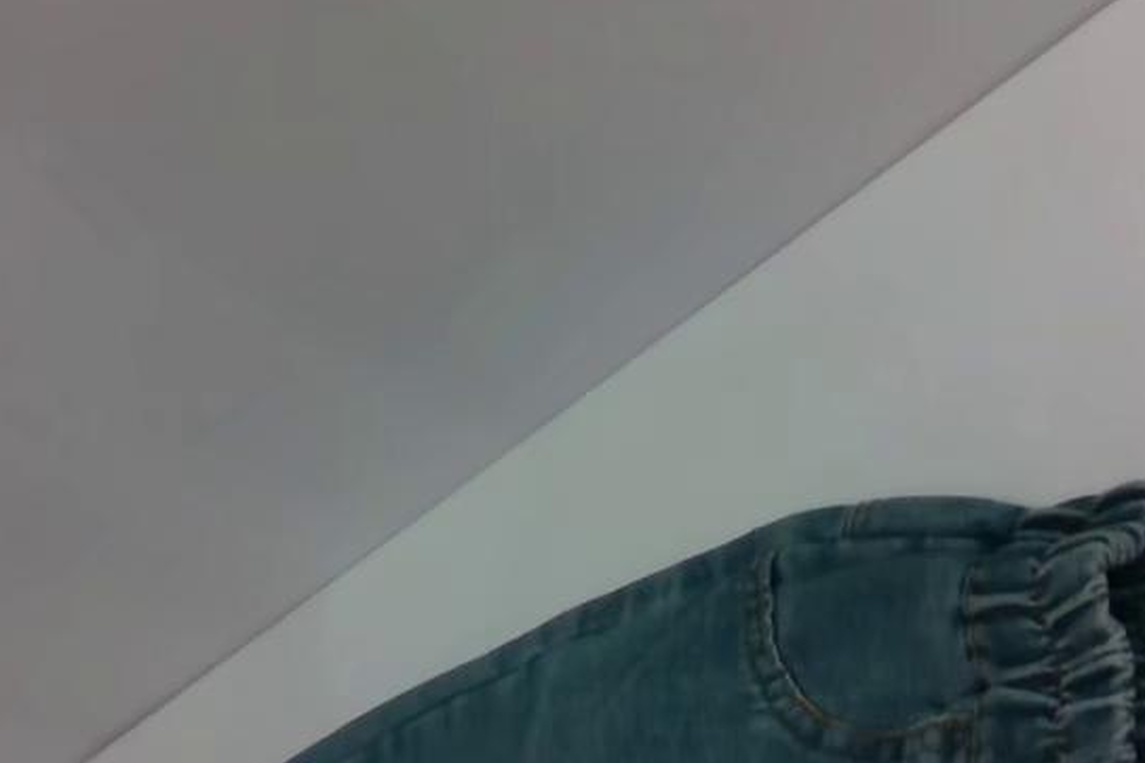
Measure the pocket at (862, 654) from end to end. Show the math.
True size: about 5.7 cm
Opposite edges: (862, 542), (862, 751)
Size in pixels = 751 - 542 = 209 px
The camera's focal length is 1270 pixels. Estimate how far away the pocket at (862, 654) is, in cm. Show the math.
Distance from the camera = focal length * true size / size in pixels = 1270 * 5.7 / 209 = 34.6 cm
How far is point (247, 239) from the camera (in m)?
0.455
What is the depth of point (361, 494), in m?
0.585
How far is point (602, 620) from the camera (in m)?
0.430
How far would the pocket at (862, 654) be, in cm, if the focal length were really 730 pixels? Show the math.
Distance from the camera = focal length * true size / size in pixels = 730 * 5.7 / 209 = 19.9 cm
